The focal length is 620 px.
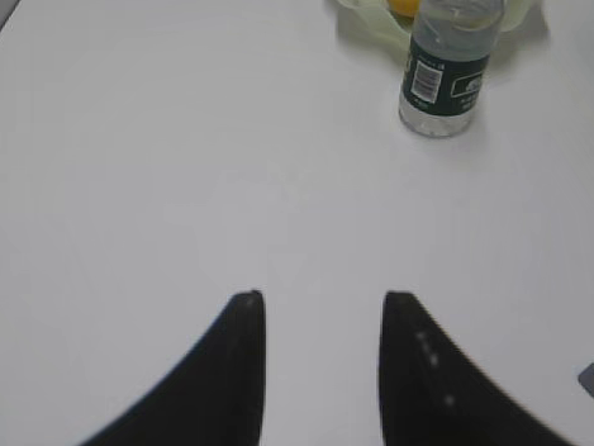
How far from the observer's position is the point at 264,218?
1.422 ft

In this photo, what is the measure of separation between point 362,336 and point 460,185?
143 mm

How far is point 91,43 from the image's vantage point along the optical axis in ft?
1.786

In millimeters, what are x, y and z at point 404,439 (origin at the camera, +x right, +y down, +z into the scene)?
(16, 33, 98)

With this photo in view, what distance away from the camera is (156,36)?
1.811ft

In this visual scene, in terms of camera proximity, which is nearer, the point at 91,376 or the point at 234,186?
the point at 91,376

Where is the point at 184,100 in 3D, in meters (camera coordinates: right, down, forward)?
(-0.092, -0.100, 0.502)

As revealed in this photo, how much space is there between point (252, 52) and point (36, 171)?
206 millimetres

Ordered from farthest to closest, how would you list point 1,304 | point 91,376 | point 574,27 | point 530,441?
point 574,27 > point 1,304 > point 91,376 > point 530,441

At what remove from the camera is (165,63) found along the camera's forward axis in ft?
1.738

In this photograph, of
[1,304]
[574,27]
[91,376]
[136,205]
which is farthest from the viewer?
[574,27]

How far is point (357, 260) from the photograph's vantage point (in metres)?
0.414

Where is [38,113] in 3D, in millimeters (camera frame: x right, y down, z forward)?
(-203, -86, 491)

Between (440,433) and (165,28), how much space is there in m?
0.541

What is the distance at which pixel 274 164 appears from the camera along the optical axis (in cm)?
46.3

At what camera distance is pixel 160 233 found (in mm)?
424

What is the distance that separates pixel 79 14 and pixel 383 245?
0.364 meters

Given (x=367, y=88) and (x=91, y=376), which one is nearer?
(x=91, y=376)

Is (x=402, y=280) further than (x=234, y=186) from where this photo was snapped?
No

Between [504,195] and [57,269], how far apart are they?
30.9 cm

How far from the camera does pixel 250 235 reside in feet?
1.393

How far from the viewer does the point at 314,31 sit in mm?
560

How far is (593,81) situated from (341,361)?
338 mm
